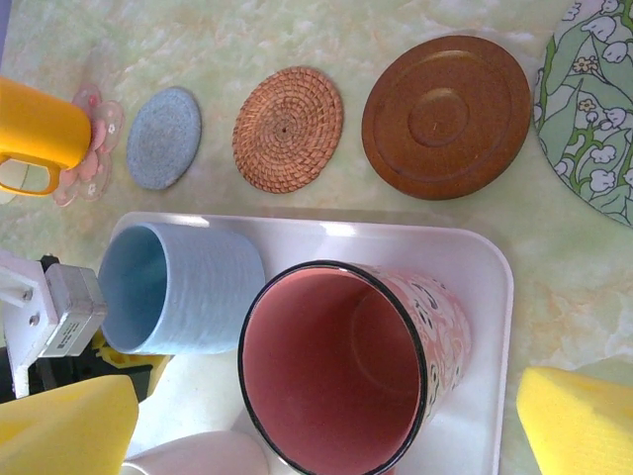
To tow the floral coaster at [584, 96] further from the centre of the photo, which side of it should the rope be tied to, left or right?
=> right
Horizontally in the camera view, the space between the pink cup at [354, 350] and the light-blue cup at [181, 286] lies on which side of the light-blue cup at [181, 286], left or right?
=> right
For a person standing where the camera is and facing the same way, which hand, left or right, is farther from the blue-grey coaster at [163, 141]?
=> right
